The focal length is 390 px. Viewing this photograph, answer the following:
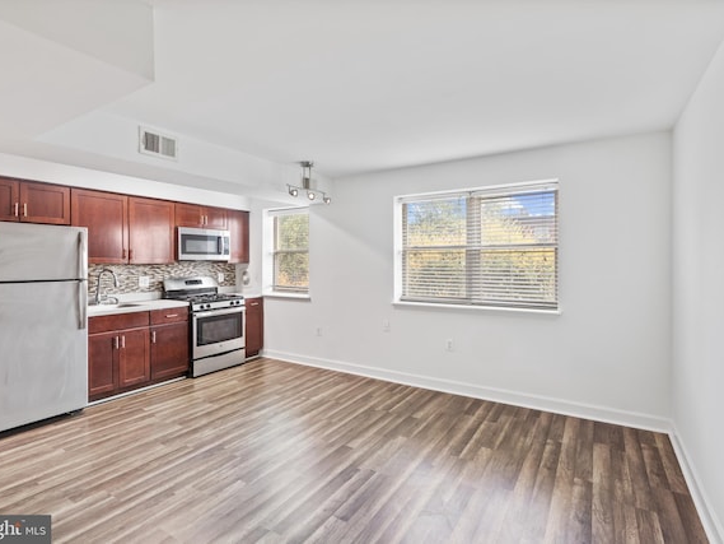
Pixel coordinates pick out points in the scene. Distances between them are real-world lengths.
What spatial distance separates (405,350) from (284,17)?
11.8 feet

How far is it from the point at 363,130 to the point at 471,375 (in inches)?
105

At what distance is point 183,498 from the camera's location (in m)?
2.34

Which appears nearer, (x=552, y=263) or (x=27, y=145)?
(x=27, y=145)

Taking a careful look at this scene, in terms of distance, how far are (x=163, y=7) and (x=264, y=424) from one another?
9.78ft

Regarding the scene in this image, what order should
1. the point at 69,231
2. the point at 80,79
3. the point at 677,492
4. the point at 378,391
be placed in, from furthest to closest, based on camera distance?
the point at 378,391 > the point at 69,231 > the point at 677,492 > the point at 80,79

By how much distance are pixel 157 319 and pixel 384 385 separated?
268 cm

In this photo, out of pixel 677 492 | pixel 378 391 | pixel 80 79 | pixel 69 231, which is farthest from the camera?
pixel 378 391

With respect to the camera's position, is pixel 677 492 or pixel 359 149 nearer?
pixel 677 492

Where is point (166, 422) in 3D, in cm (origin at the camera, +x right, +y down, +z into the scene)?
(-171, 131, 345)

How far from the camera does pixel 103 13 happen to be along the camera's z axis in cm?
152

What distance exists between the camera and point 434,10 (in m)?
1.67

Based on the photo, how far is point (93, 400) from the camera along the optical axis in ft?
12.8

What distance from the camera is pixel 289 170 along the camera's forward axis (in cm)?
443

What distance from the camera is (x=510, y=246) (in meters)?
3.90

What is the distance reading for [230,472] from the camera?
263cm

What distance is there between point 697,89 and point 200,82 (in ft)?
9.81

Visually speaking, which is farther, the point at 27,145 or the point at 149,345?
the point at 149,345

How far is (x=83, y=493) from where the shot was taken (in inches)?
94.5

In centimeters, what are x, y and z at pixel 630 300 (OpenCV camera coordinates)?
(230, 24, 328)

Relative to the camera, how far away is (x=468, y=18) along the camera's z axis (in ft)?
5.61

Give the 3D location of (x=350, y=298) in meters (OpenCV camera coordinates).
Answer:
(-0.14, 0.34, 4.96)

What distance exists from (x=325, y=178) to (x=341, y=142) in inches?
57.2
